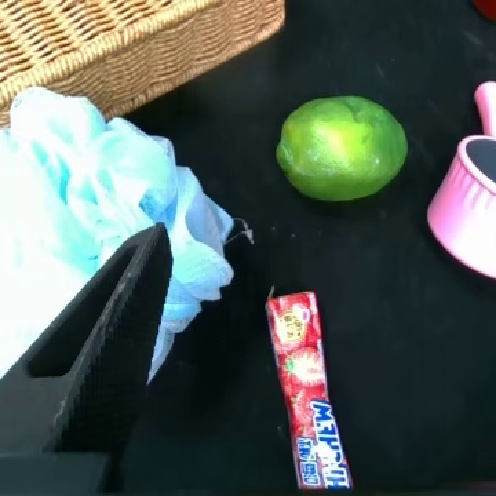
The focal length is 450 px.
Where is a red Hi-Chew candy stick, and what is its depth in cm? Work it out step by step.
Pixel: (294, 316)
Opposite edges: (286, 398), (327, 390)
Size in pixels = √((327 - 286)² + (398 - 390)²) = 42 px
True size ≈ 2.3 cm
Distance = focal length × true size / size in pixels = 450 × 2.3 / 42 = 24.6 cm
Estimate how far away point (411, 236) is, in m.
0.306
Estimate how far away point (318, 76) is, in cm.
32.6
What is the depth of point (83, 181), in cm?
16.7
